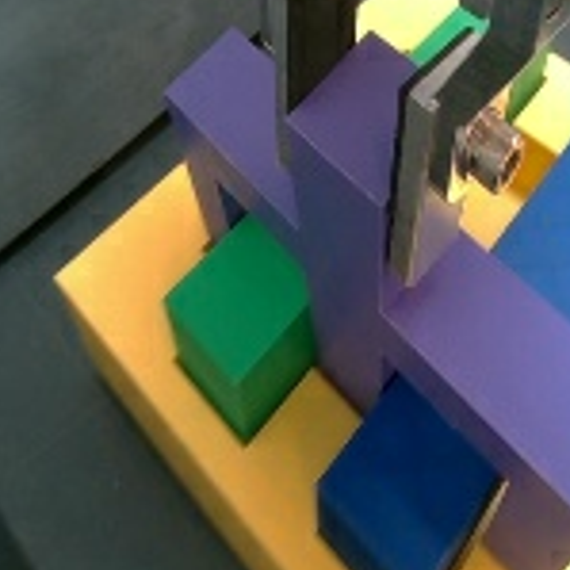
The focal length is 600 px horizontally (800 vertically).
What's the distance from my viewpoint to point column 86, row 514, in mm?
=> 255 mm or so.
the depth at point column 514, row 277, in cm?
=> I'd say 15.7 cm.
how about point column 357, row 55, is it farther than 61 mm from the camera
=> Yes
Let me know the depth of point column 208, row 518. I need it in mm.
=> Depth: 250 mm.
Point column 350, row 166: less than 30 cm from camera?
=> Yes
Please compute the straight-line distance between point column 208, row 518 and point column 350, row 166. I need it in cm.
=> 15.7 cm or so.
